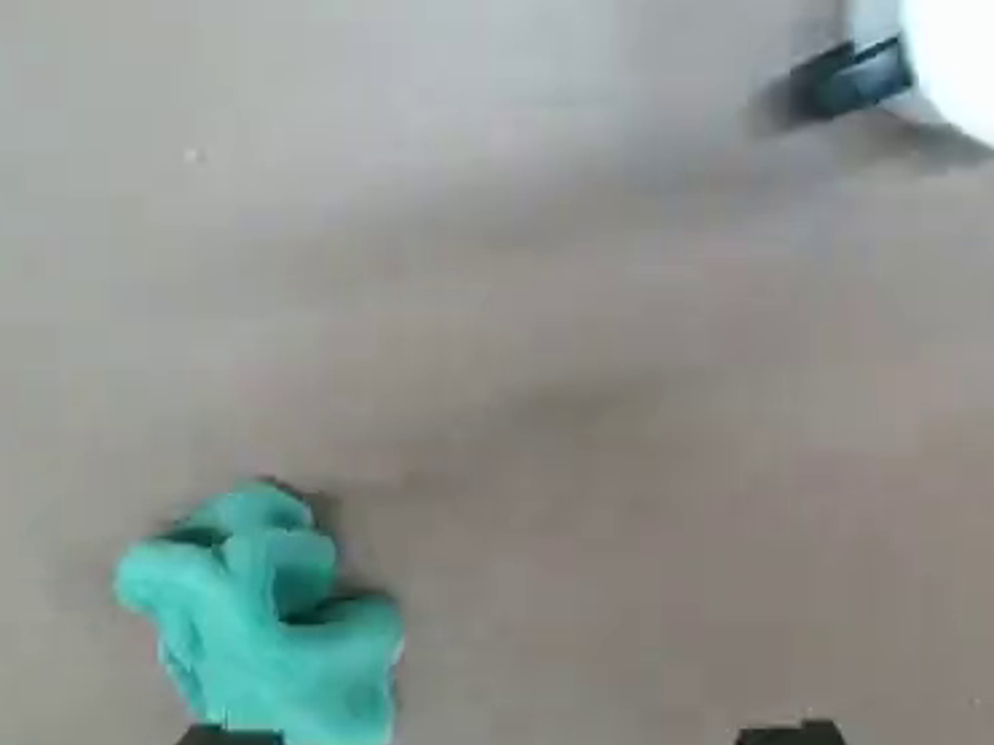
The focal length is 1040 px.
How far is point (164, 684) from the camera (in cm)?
45.7
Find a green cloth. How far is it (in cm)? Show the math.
Pixel: (269, 655)
Edge pixels: (183, 696), (335, 596)
Apparent size = √((335 − 183)² + (696 − 596)²) = 182 px
Physical size ≈ 7.2 cm
Depth = focal length × physical size ÷ apparent size = 1040 × 7.2 ÷ 182 = 41.1 cm
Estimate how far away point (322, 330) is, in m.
0.41
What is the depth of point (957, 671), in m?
0.47
